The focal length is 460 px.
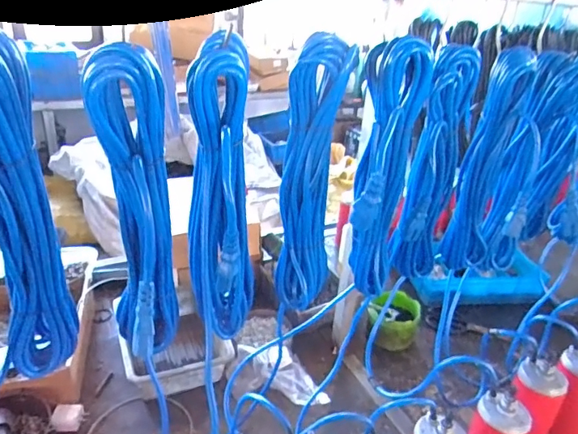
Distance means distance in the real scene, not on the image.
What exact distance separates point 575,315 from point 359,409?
1.871 feet

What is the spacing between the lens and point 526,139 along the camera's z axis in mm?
684

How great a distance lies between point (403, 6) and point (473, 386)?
712 mm

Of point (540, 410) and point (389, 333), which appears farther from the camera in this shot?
point (389, 333)

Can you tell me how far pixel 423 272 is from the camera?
2.417 ft

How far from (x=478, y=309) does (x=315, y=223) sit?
2.505 ft

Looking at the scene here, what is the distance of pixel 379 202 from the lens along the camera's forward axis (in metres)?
0.600

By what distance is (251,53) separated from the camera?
815 millimetres

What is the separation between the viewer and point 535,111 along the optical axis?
2.147 feet

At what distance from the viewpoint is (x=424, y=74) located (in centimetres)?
50.8

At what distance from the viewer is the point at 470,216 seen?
714 millimetres

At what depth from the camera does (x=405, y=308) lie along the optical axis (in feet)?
3.545

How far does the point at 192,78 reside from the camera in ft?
1.374

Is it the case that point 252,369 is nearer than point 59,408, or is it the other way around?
point 59,408

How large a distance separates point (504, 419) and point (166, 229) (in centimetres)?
56.6

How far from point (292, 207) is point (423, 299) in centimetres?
73.6

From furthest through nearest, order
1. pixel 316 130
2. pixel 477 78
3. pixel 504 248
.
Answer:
1. pixel 504 248
2. pixel 477 78
3. pixel 316 130

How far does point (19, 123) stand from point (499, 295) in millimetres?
1157

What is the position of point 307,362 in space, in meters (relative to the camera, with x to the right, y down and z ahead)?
(0.040, 0.322, 1.016)

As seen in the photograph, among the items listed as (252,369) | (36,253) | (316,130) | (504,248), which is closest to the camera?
(36,253)

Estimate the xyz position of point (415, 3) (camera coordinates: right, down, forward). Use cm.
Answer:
(18.6, -31.4, 67.4)

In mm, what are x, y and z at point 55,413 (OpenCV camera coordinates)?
(-397, 333, 778)

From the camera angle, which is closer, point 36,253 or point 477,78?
point 36,253
